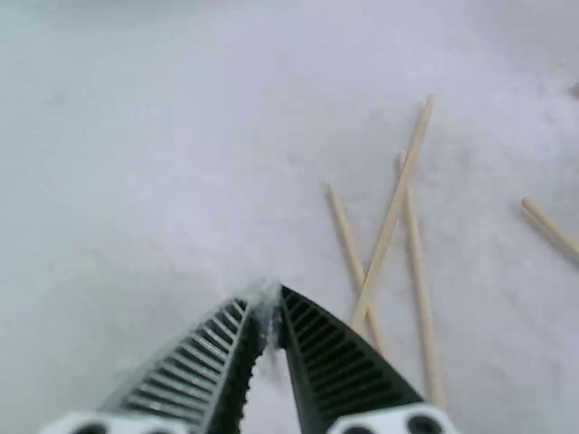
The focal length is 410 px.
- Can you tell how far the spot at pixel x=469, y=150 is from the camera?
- 239 millimetres
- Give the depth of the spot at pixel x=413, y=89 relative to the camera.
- 264 millimetres
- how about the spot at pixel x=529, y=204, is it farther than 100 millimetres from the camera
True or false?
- true
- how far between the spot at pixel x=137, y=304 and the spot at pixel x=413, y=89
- 221 millimetres
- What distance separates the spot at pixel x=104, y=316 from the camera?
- 255 millimetres
